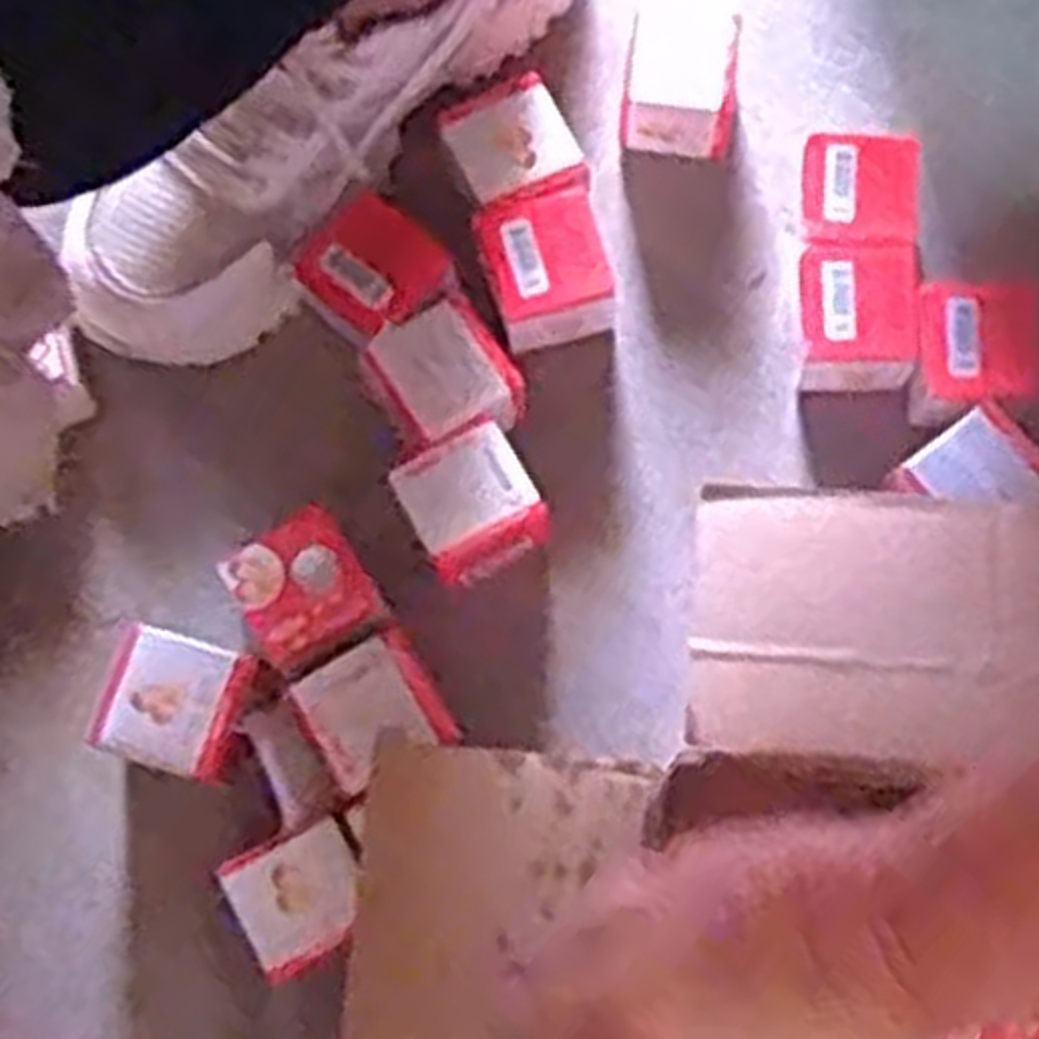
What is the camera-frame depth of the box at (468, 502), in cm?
56.0
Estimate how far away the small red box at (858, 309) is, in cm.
58.1
